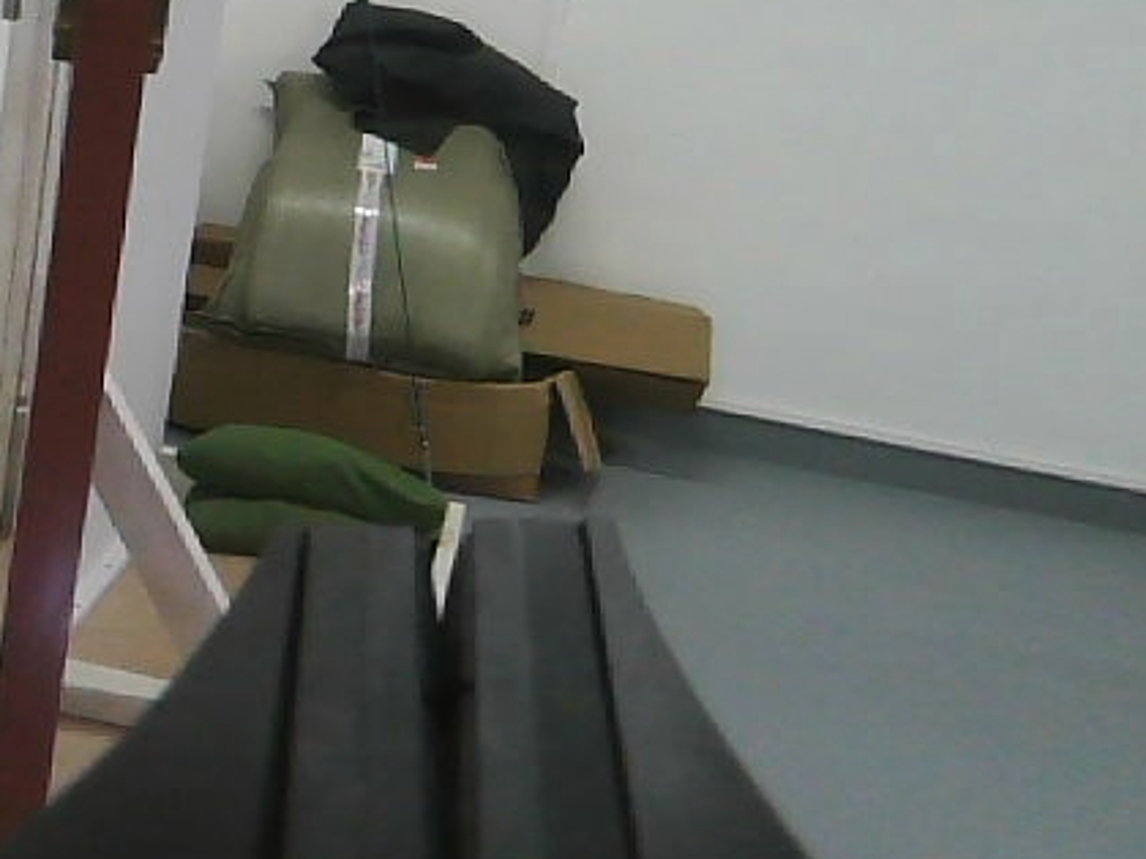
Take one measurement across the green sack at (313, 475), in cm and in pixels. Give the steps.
Actual span: about 11.8 cm
Edge pixels: (308, 505), (320, 435)
Span in the image = sqrt((320 - 308)^2 + (505 - 435)^2) = 71 px
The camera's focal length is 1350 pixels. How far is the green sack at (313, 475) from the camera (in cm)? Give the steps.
Depth = focal length * actual span / span in the image = 1350 * 11.8 / 71 = 224.4 cm
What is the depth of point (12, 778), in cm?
93.0
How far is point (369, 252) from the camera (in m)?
2.655
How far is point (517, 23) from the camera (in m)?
3.105
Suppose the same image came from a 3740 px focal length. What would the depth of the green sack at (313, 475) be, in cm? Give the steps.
Depth = focal length * actual span / span in the image = 3740 * 11.8 / 71 = 621.6 cm
